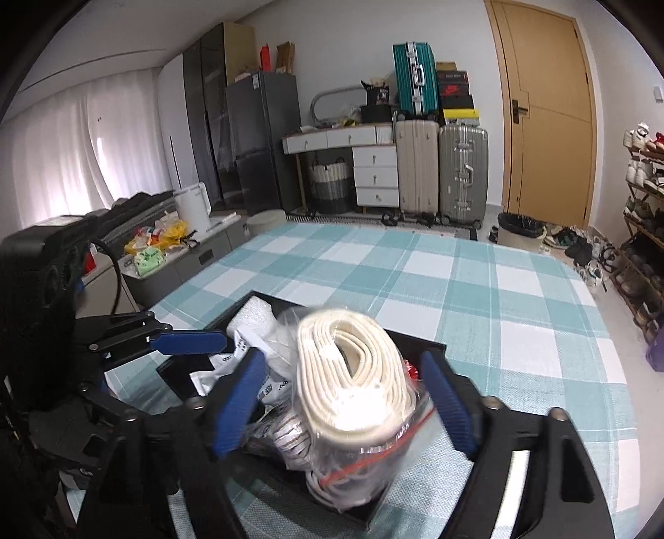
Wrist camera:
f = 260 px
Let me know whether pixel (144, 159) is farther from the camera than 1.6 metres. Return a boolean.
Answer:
true
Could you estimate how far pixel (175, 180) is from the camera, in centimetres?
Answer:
approximately 275 centimetres
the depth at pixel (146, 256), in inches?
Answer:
approximately 28 inches
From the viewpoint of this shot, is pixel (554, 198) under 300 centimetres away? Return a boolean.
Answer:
true
